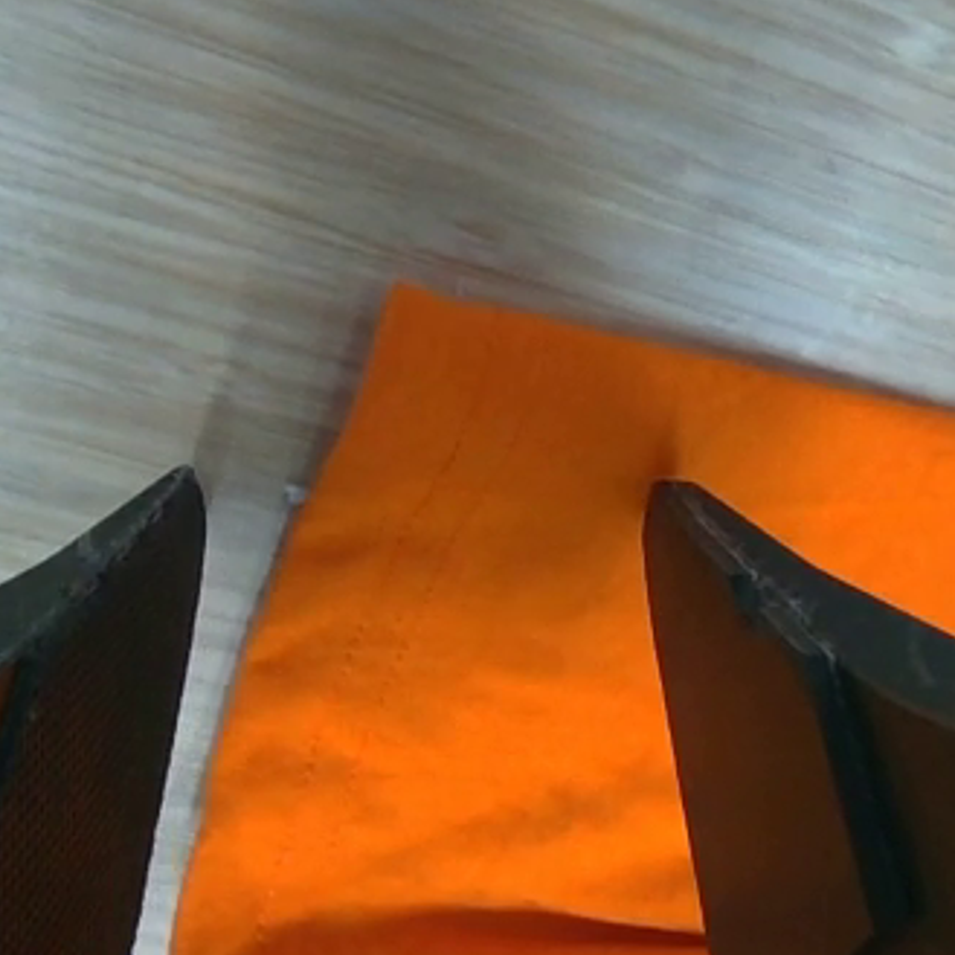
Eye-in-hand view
Determine whether the orange cloth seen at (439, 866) is within 8.6 centimeters of the end-effector fingertips.
Answer: yep
